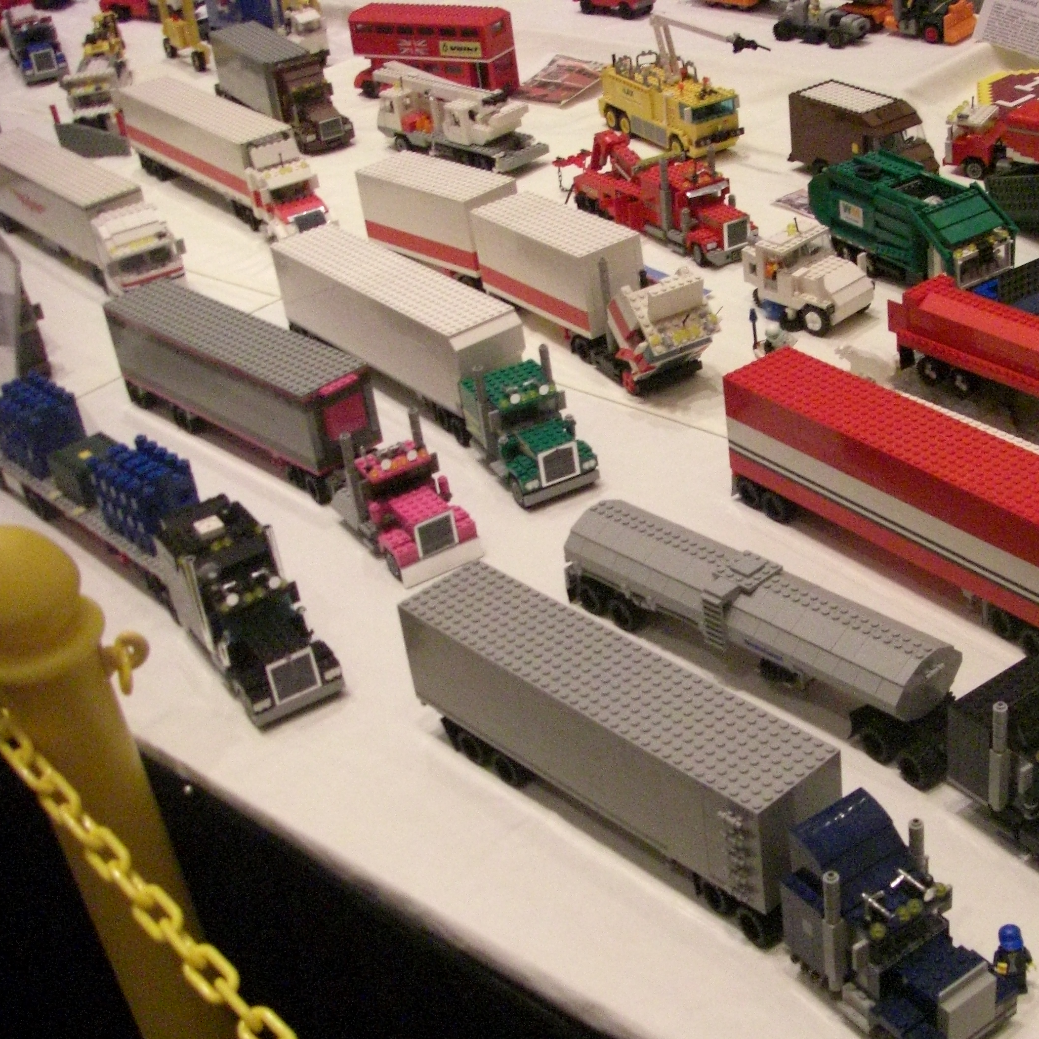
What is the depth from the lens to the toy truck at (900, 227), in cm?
157.7
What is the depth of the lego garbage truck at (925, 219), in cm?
157.7
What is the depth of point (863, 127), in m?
1.770
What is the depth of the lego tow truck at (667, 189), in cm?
172.2
